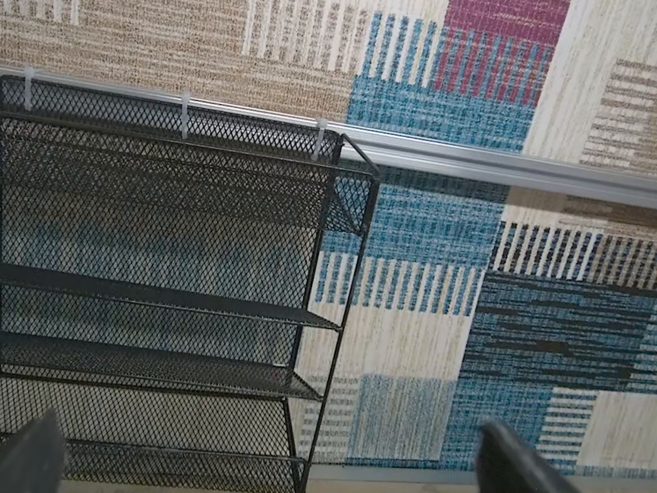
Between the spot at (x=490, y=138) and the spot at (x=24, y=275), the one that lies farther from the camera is the spot at (x=490, y=138).
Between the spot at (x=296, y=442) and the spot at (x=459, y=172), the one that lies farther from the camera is the spot at (x=296, y=442).
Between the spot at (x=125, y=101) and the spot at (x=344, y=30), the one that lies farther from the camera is the spot at (x=344, y=30).
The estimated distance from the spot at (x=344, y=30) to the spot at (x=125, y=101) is 22.3 cm.
